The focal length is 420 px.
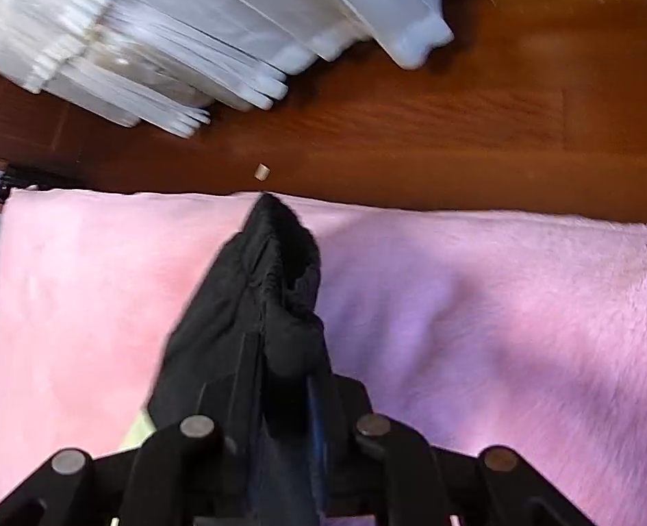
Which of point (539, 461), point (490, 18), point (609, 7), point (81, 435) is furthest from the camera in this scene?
point (490, 18)

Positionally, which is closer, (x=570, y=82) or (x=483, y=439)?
(x=483, y=439)

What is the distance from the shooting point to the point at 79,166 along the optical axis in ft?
6.775

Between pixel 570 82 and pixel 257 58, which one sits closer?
pixel 570 82

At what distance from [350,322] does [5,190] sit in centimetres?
224.9

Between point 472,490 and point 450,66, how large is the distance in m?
0.791

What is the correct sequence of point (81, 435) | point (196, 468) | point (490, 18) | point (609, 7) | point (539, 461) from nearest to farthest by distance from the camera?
1. point (196, 468)
2. point (539, 461)
3. point (81, 435)
4. point (609, 7)
5. point (490, 18)

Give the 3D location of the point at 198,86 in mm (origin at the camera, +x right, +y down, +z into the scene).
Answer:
(-304, -435, 945)

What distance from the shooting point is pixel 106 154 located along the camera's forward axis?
1.780m

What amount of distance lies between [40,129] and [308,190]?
207.7cm

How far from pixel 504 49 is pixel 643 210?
0.373m

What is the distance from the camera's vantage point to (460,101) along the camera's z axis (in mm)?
689

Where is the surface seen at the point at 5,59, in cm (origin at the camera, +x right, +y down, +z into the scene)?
(-110.3, -69.9, 103.4)

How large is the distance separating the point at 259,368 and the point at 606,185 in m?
0.616

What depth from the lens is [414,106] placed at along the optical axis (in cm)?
75.0

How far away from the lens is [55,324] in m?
0.442

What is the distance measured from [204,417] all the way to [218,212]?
197mm

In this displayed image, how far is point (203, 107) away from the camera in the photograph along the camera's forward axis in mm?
1177

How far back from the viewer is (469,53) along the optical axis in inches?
27.00

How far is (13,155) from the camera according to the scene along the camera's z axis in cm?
191.0

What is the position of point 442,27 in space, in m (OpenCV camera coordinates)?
(0.224, -0.416, 0.650)

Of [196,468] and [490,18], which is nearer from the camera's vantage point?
[196,468]

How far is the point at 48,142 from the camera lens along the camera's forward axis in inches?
80.96
